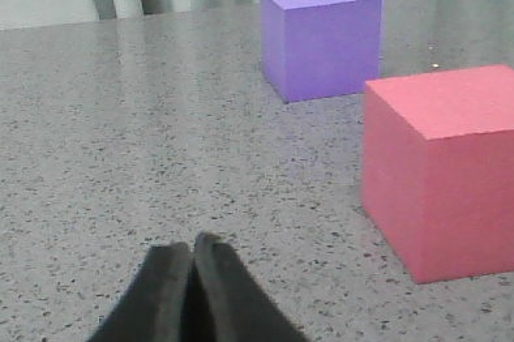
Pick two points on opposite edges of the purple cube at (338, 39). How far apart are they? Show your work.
Real span ~ 7.7 cm
Edges: (263, 43), (380, 38)
Apparent span = sqrt((380 - 263)**2 + (43 - 38)**2) = 117 px
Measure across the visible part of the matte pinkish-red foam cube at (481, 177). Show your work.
Real span ~ 8.0 cm
Edges: (469, 69), (492, 271)
Apparent span = sqrt((492 - 469)**2 + (271 - 69)**2) = 203 px
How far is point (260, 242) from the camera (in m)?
0.267
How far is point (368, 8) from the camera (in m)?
0.382
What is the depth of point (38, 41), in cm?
58.2
